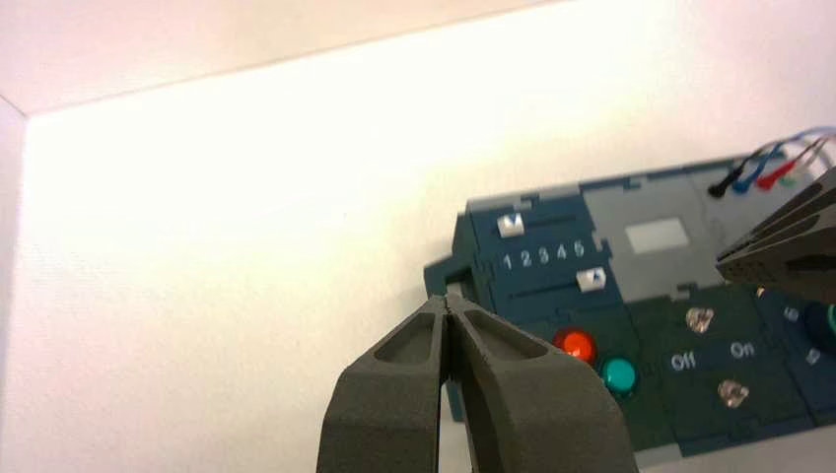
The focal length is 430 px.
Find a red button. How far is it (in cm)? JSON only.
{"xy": [573, 340], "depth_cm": 30.7}
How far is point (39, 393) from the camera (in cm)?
38.0
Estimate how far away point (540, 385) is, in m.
0.077
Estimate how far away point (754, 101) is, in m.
0.518
